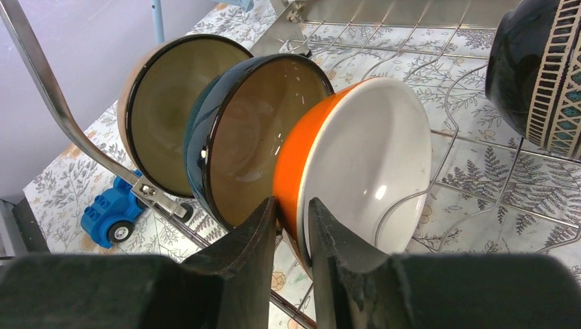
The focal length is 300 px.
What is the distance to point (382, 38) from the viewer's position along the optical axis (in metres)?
0.376

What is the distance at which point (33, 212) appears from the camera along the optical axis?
0.455m

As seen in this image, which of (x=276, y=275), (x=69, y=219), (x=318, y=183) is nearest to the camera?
(x=318, y=183)

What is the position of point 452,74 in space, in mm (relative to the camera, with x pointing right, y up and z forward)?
(164, 96, 303)

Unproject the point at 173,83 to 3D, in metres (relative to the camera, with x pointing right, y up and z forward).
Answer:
(-0.086, 0.060, 0.212)

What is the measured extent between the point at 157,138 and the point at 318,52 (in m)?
0.276

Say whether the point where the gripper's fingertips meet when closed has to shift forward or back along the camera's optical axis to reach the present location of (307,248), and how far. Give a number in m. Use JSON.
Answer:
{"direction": "back", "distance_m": 0.019}

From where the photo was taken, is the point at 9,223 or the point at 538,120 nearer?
the point at 538,120

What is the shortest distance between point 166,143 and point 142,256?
20.2cm

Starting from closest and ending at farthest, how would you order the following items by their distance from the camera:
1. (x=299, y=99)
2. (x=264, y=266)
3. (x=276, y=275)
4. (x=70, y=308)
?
(x=70, y=308), (x=264, y=266), (x=299, y=99), (x=276, y=275)

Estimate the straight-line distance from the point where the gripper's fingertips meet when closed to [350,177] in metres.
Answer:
0.048

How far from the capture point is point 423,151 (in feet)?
0.597

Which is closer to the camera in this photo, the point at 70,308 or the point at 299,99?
the point at 70,308

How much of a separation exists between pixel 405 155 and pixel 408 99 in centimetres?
4.0

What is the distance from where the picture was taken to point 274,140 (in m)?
0.238

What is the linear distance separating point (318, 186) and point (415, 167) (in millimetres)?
70

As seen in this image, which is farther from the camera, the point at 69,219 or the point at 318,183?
the point at 69,219

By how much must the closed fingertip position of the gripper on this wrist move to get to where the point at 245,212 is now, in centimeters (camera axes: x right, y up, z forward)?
(-3.1, -1.1, 4.9)

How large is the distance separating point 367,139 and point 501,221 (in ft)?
0.416

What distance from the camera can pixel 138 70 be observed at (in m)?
0.186

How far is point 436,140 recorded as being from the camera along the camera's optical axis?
0.267 m

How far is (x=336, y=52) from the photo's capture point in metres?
0.394

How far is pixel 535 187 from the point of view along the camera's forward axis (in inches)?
8.51

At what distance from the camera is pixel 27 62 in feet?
0.635

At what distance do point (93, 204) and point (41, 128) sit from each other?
0.306 meters

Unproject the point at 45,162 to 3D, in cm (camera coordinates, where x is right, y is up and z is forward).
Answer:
(-46.4, 1.0, 54.9)

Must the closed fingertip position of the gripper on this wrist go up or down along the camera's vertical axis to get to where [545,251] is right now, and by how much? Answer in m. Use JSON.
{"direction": "down", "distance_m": 0.037}
